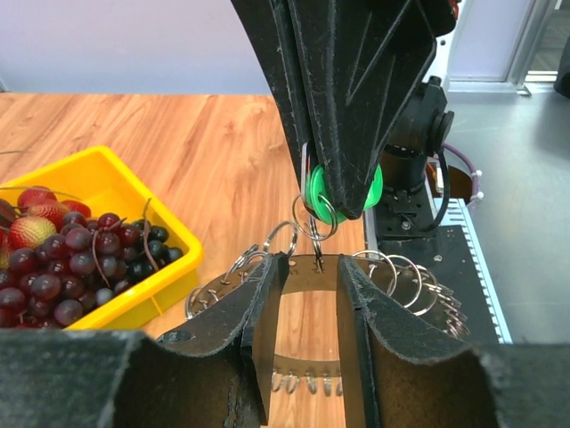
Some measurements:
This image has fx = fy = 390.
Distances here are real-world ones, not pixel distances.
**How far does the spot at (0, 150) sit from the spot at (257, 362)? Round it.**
27in

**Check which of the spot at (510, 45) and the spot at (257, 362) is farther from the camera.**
the spot at (510, 45)

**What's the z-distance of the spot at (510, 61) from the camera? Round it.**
26in

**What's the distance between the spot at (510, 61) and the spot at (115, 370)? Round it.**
32in

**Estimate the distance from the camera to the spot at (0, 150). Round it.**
24in

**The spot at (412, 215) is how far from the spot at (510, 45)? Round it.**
17in

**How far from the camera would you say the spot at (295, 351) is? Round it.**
14in

